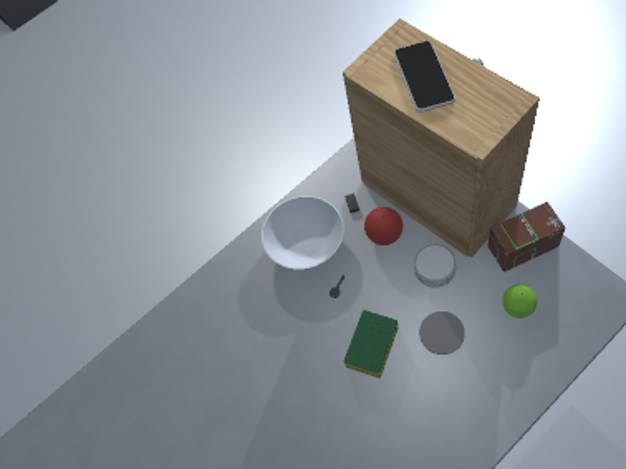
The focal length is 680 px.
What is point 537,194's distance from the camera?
2.11 meters

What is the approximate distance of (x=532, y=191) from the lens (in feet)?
6.94

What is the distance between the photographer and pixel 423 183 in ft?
4.24

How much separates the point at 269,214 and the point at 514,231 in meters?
0.51

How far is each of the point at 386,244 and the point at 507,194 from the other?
265 millimetres

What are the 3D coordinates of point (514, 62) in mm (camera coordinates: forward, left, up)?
(2365, -709, 607)

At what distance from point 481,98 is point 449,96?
0.175 feet

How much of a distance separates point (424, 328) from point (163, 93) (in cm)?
160.1

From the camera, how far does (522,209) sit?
1426mm

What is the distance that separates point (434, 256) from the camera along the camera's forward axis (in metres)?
1.37

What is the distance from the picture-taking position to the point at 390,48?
1.22 metres

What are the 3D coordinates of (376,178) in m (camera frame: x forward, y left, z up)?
(1.438, -0.136, 0.120)

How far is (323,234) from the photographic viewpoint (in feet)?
4.82

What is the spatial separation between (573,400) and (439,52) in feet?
3.58

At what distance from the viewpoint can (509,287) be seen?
1303 mm

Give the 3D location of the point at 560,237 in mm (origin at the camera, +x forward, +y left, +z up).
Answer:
(1334, -496, -6)

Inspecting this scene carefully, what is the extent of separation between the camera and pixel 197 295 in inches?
57.21
